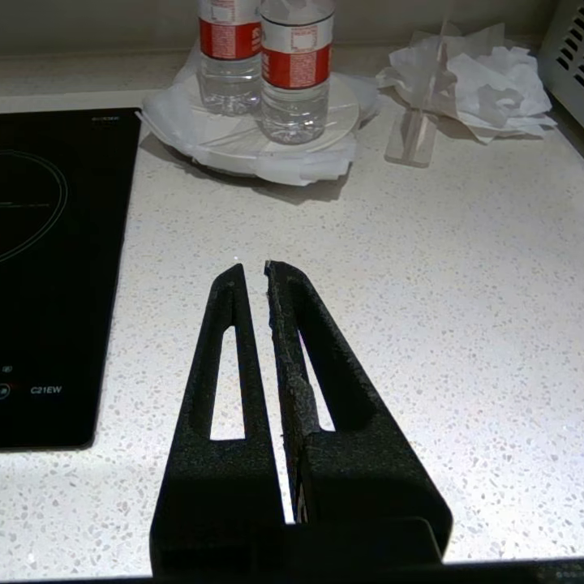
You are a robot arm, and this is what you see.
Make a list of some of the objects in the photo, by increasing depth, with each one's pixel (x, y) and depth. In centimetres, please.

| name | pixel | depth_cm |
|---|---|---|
| clear plastic water bottle | [297, 41] | 43.7 |
| clear plastic water bottle | [229, 73] | 52.6 |
| crumpled white tissue | [168, 113] | 53.9 |
| crumpled white tissue | [495, 90] | 54.8 |

